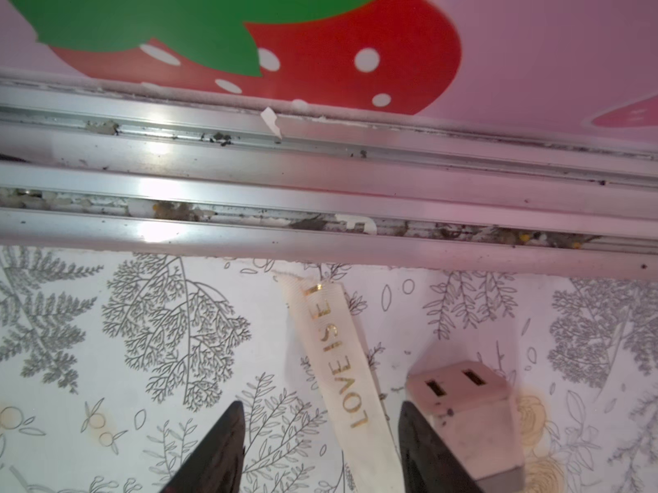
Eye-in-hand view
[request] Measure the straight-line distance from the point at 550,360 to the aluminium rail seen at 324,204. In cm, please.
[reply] 13.6 centimetres.
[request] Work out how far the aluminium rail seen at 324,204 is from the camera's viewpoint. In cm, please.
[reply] 13.5 centimetres.
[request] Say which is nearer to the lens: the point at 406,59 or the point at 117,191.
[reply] The point at 406,59.
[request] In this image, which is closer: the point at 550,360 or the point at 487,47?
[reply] The point at 487,47.
